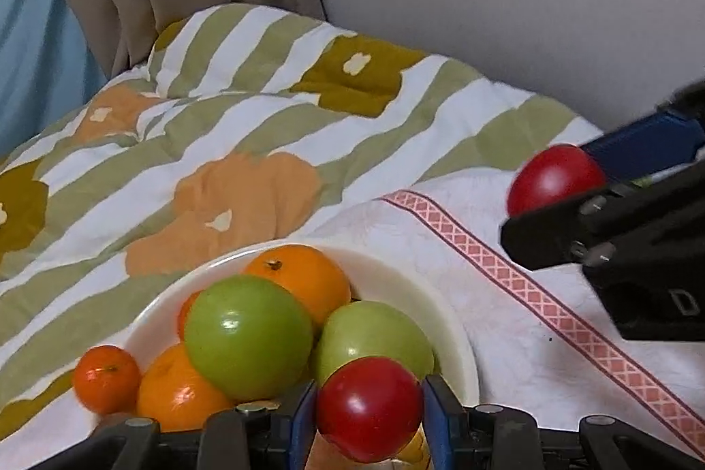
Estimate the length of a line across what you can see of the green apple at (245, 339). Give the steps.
Real size ≈ 5.0 cm
Opposite edges: (211, 382), (287, 290)
Apparent size = √((287 - 211)² + (382 - 290)²) = 119 px
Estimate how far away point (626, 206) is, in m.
0.098
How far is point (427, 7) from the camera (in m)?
1.011
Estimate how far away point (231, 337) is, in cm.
19.4
